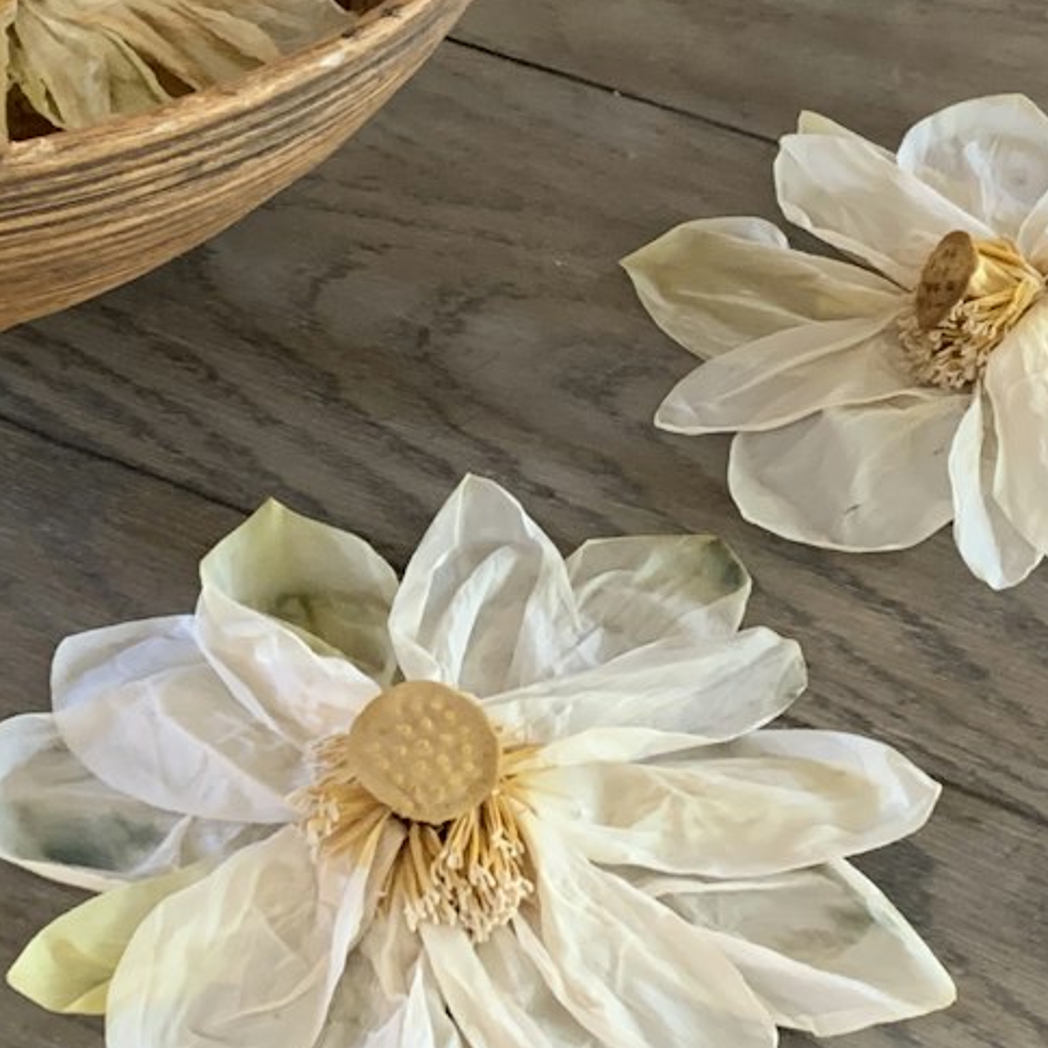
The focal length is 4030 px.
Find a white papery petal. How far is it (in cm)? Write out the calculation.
Position in the image: (739, 804)
Endpoints: (533, 813), (938, 789)
Size in the image = √((938 - 533)² + (813 - 789)²) = 406 px
Physical size ≈ 9.4 cm
Depth = focal length × physical size / size in the image = 4030 × 9.4 / 406 = 93.3 cm
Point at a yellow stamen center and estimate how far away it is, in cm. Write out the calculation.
Position in the image: (427, 806)
Endpoints: (369, 702), (496, 932)
Size in the image = √((496 - 369)² + (932 - 702)²) = 263 px
Physical size ≈ 6.0 cm
Depth = focal length × physical size / size in the image = 4030 × 6.0 / 263 = 91.9 cm
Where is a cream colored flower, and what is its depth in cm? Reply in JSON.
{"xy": [440, 880], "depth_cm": 91.8}
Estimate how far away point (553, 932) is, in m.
0.912
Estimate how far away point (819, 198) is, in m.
1.086
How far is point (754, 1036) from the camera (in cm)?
90.1
